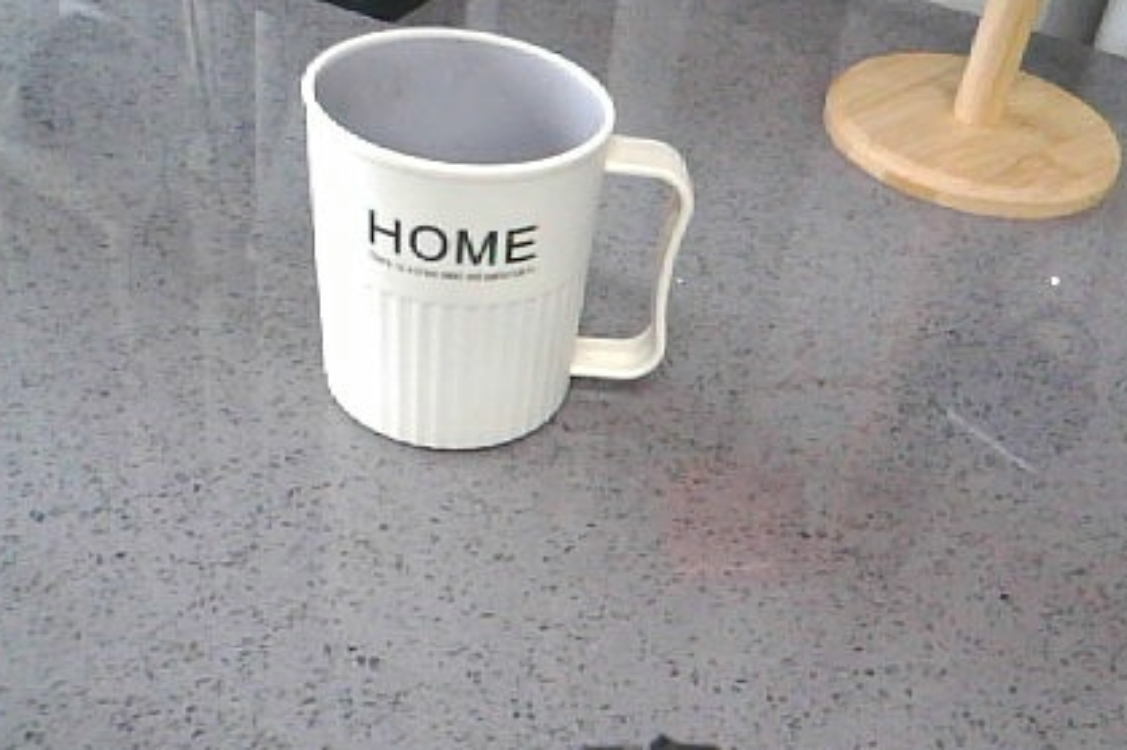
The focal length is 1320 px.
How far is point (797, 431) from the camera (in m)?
0.43
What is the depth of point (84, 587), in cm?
33.7
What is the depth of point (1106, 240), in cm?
55.2
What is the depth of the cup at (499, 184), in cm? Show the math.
Real span: about 12.1 cm
Opposite edges: (488, 32), (519, 434)
Span in the image = sqrt((519 - 488)^2 + (434 - 32)^2) = 403 px
Depth = focal length * real span / span in the image = 1320 * 12.1 / 403 = 39.6 cm
